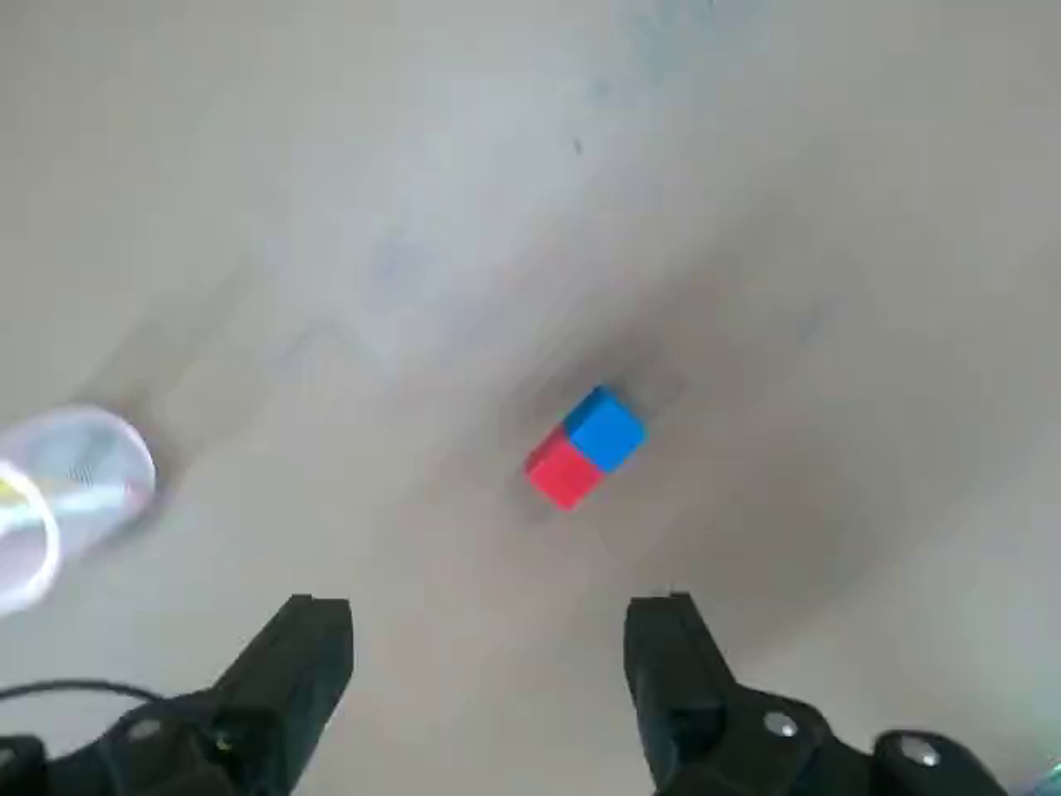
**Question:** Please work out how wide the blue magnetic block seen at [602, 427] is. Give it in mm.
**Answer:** 43 millimetres

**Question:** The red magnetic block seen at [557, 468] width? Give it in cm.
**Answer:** 4.1 centimetres

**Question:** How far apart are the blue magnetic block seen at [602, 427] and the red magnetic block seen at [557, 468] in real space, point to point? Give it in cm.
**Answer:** 3.7 centimetres

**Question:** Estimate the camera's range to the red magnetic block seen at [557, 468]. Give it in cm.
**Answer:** 39.1 centimetres

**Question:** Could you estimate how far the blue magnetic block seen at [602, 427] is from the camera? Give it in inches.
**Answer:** 15.2 inches

